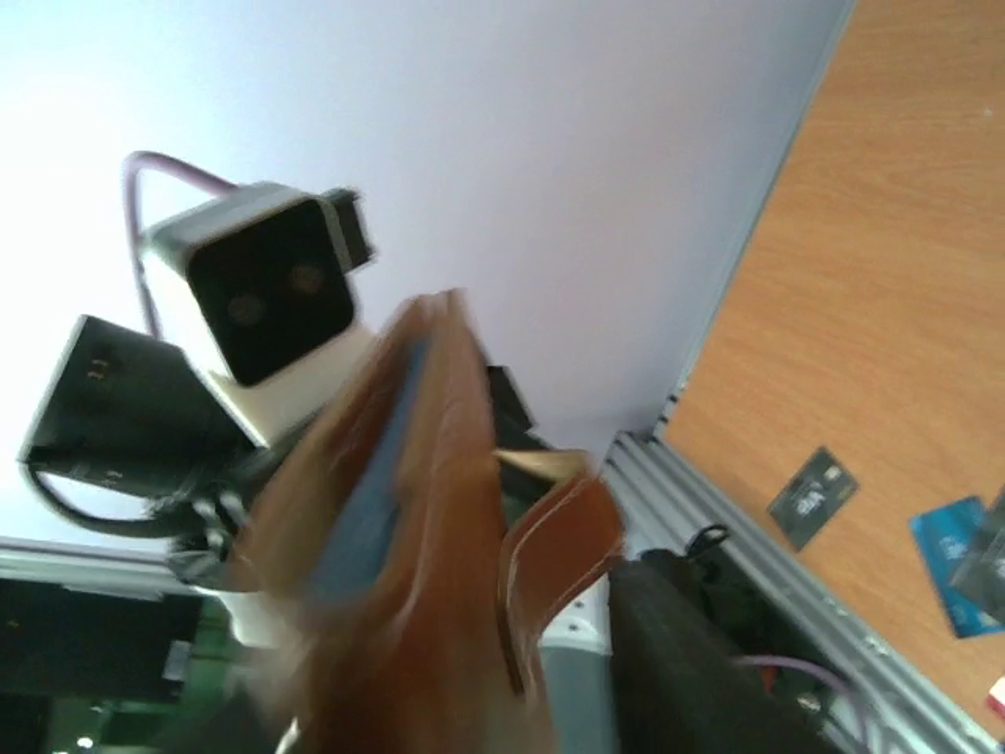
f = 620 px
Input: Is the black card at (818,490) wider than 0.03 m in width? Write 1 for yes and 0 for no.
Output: 1
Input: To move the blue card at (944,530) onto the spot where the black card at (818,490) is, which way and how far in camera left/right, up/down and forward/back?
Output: left: 0.037 m; up: 0.009 m; forward: 0.102 m
